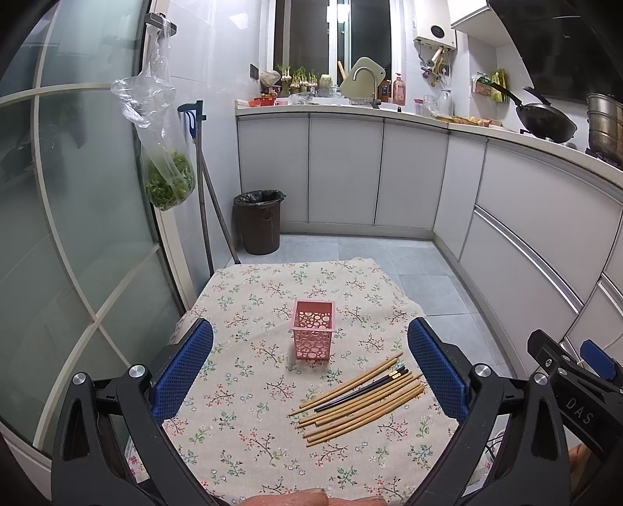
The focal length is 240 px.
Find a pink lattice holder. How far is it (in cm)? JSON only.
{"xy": [306, 315], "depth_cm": 47.8}
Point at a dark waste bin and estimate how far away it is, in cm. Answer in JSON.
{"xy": [256, 209], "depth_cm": 115.9}
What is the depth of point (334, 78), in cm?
151.4
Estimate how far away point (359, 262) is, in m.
0.74
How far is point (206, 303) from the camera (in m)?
0.58
